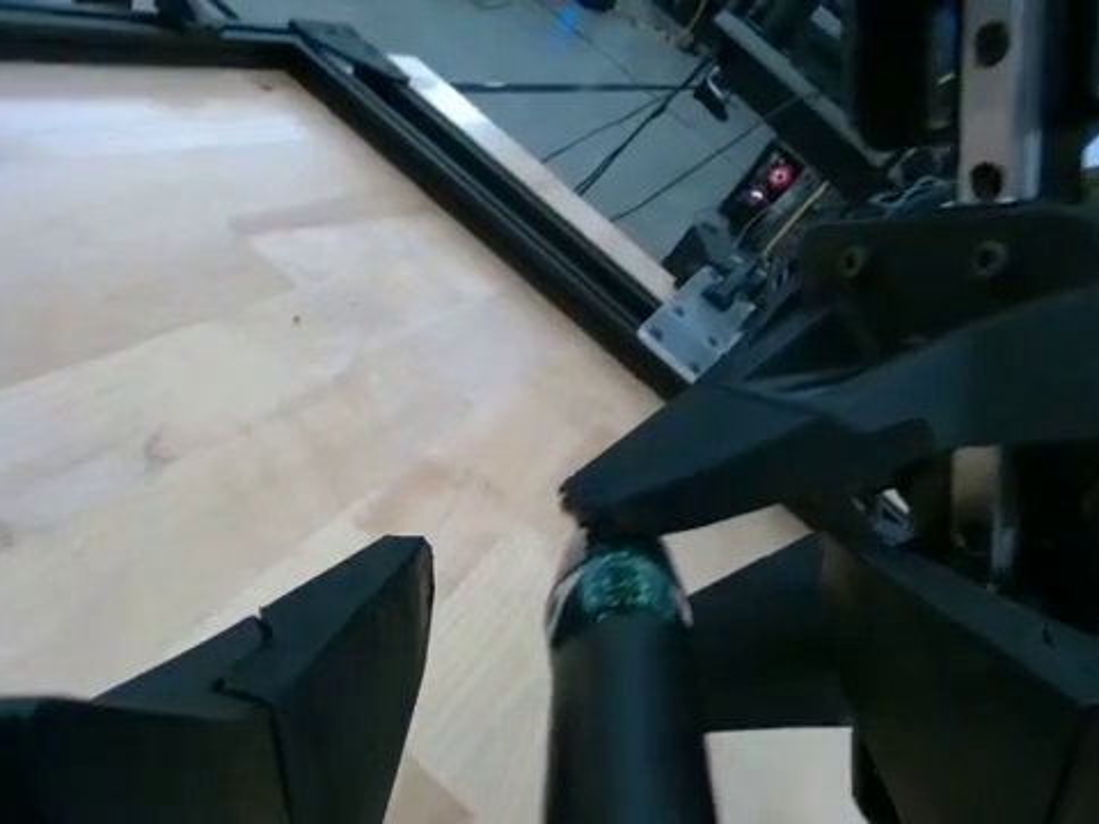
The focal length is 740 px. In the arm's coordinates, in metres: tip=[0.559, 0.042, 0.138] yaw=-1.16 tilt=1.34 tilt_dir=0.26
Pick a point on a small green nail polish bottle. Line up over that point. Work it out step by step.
Small green nail polish bottle: pixel (617, 593)
Going straight down, the gripper lands at: (621, 549)
Offset right in the picture: about -0.008 m
Offset up in the picture: about -0.017 m
Picture right, in the arm's axes = (cos(yaw), sin(yaw)) = (cos(-1.16), sin(-1.16)) = (0.399, -0.917)
Picture up, in the arm's axes = (-sin(yaw), cos(yaw)) = (0.917, 0.399)
Move = offset right * picture right + offset up * picture up = -0.008 * (0.399, -0.917) + (-0.017) * (0.917, 0.399) = (-0.019, 0.001) m
New position = tip + move = (0.559, 0.042) + (-0.019, 0.001) = (0.540, 0.043) m
Length of the move = sqrt((-0.019)^2 + 0.001^2) = 0.019 m
Already lined up (within 0.02 m)? 0.019 < 0.02, so yes
